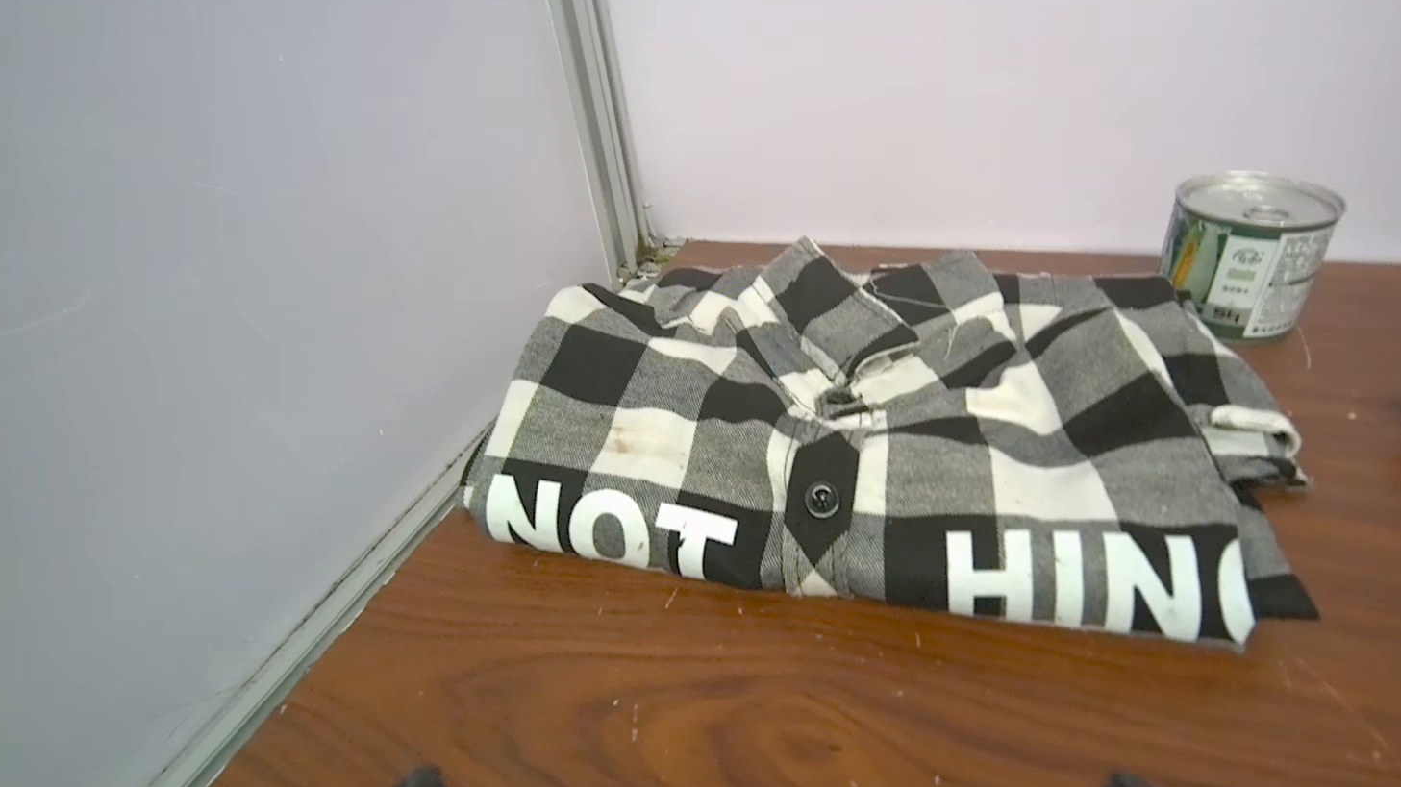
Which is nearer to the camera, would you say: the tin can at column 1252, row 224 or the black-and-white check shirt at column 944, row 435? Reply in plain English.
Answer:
Between the tin can at column 1252, row 224 and the black-and-white check shirt at column 944, row 435, the one that comes first in depth is the black-and-white check shirt.
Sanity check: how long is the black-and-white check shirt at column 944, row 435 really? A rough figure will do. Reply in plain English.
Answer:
Measured end to end, the black-and-white check shirt at column 944, row 435 is approximately 33 centimeters.
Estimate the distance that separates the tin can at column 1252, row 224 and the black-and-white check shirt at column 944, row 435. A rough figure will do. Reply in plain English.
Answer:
The real-world distance between the tin can at column 1252, row 224 and the black-and-white check shirt at column 944, row 435 is approximately 20 centimeters.
